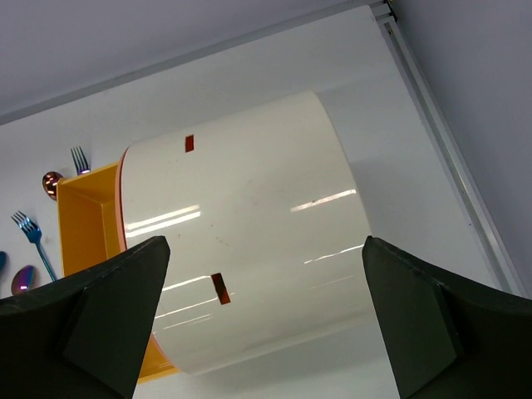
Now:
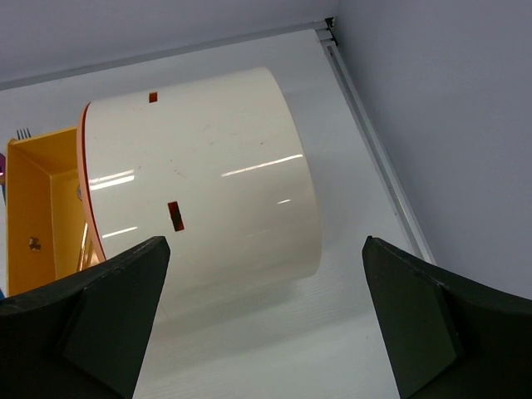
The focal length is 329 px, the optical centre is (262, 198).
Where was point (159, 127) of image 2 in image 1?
[197, 185]
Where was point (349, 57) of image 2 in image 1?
[411, 35]
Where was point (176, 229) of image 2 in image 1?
[222, 302]
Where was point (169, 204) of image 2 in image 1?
[213, 276]
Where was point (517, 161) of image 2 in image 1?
out of view
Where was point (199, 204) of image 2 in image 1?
[244, 274]
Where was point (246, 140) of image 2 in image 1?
[294, 197]
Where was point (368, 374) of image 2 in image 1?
out of view
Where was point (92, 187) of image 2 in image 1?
hidden
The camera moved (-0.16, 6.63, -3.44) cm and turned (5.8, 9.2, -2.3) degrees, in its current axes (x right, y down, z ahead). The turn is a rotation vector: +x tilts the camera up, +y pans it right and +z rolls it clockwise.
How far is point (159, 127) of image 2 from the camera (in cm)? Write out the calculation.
Same point in image 1: (197, 185)
Lens distortion: small
Without the rotation = (197, 185) rotated by (-5.8, -9.2, 2.3) degrees = (140, 215)
Parallax in y = 215 - 127 = 88 px
Pixels from centre = 215 - 198 = 17 px
Depth = (focal length * move down - pixels from centre * move ahead) / parallax = (329 * 6.63 - 17 * (-3.44)) / 88 = (2181.27 - (-58.48)) / 88 = 2239.75 / 88 = 25.5 cm
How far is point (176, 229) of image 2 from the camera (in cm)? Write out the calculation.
Same point in image 1: (222, 302)
Lens distortion: small
Without the rotation = (222, 302) rotated by (-5.8, -9.2, 2.3) degrees = (159, 342)
Parallax in y = 342 - 229 = 113 px
Pixels from centre = 342 - 198 = 144 px
Depth = (focal length * move down - pixels from centre * move ahead) / parallax = (329 * 6.63 - 144 * (-3.44)) / 113 = (2181.27 - (-495.36)) / 113 = 2676.63 / 113 = 23.7 cm
